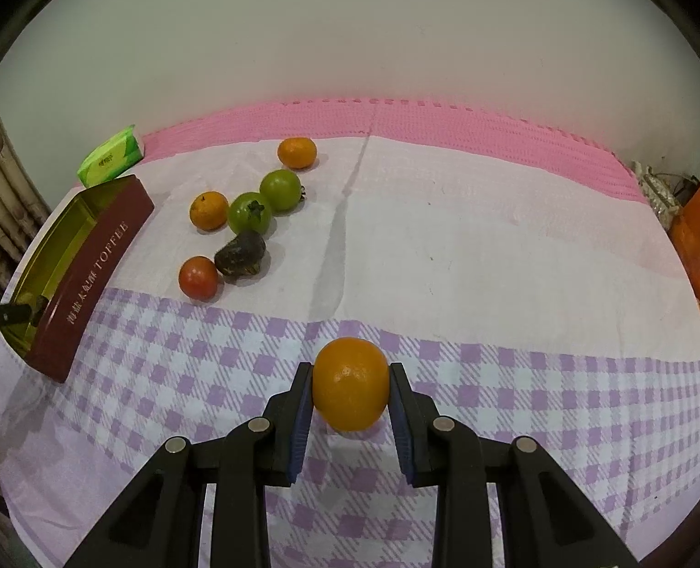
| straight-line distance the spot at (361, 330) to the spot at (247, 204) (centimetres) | 12.7 |
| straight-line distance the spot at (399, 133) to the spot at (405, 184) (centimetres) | 11.5 |
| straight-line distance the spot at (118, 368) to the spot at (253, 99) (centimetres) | 46.7 |
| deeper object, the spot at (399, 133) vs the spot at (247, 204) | spot at (399, 133) |
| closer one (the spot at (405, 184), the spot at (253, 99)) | spot at (405, 184) |
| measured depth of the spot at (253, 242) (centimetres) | 18.3 |
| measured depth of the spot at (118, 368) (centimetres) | 15.5 |
